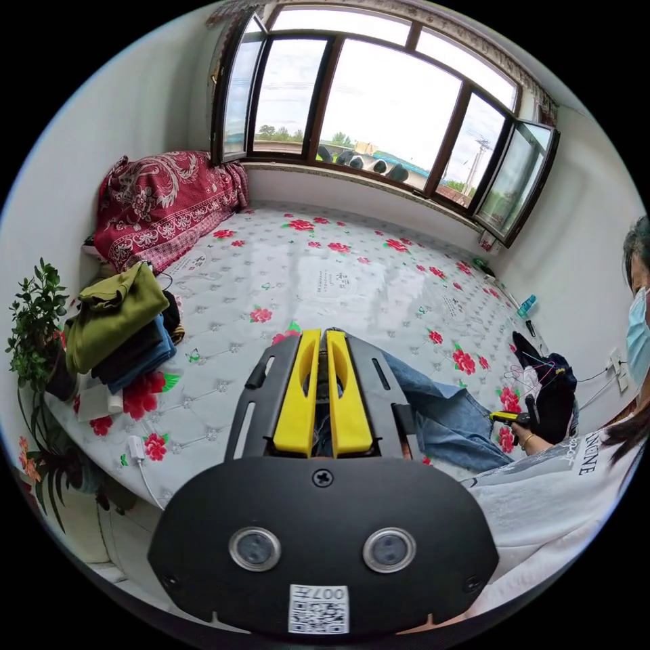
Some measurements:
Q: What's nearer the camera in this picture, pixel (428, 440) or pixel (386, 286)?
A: pixel (428, 440)
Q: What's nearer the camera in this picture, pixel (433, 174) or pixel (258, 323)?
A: pixel (258, 323)
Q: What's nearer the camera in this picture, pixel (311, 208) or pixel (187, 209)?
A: pixel (187, 209)
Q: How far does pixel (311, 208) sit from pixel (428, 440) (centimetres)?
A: around 178.0 cm
